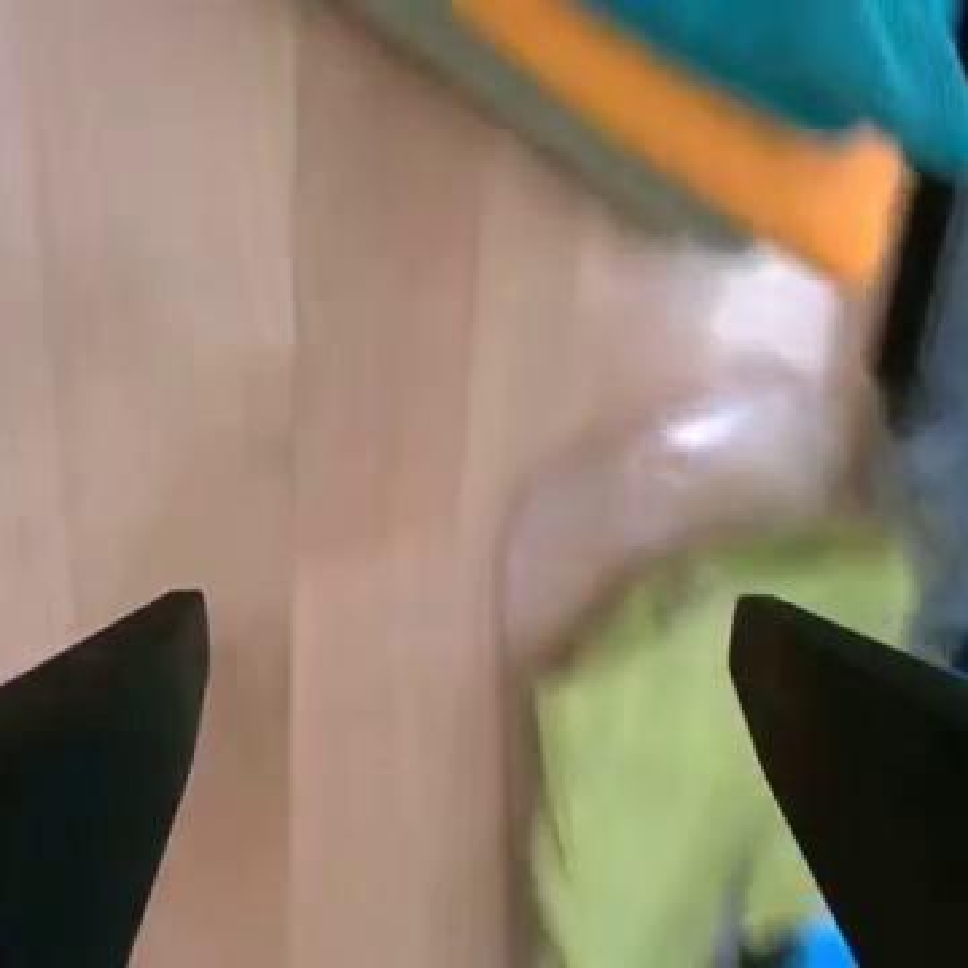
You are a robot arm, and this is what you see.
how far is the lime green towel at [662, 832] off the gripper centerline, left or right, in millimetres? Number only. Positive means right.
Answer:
71
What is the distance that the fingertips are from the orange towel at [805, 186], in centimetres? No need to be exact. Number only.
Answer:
13
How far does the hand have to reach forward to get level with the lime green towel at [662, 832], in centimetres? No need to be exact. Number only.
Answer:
13
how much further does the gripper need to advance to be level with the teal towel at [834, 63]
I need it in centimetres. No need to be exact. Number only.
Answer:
7
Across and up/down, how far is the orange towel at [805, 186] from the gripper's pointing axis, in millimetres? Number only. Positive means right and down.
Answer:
[71, -50]
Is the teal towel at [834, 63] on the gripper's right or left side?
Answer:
right
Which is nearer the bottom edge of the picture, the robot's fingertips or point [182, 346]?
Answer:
the robot's fingertips
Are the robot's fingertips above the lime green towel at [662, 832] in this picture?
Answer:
yes
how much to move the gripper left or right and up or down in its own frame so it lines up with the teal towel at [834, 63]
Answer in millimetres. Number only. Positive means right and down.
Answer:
[62, -71]
